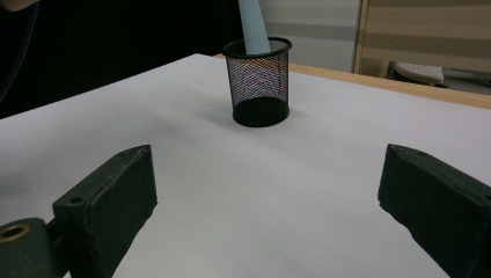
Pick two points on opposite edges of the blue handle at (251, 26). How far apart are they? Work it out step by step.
Actual size ~ 2.9 cm
Opposite edges: (242, 28), (265, 24)
Size in pixels = sqrt((265 - 242)**2 + (28 - 24)**2) = 23 px
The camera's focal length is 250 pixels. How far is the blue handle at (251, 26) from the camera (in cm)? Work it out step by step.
Distance = focal length * actual size / size in pixels = 250 * 2.9 / 23 = 31.5 cm
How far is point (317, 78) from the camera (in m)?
0.46
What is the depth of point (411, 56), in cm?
124.3
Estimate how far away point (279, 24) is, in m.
1.62
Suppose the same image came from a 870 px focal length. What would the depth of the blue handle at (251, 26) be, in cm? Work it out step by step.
Distance = focal length * actual size / size in pixels = 870 * 2.9 / 23 = 109.7 cm
